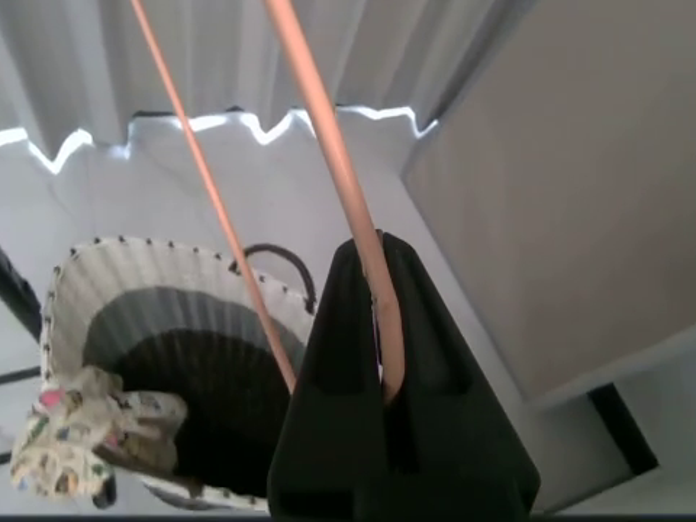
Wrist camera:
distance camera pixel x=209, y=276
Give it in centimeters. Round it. 77 centimeters
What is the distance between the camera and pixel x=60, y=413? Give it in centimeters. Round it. 50 centimeters
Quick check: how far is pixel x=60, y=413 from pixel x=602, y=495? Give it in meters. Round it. 1.17 meters
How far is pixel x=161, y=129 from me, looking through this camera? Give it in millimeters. 1368 millimeters
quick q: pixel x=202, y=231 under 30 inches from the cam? no
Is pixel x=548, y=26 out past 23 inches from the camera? yes
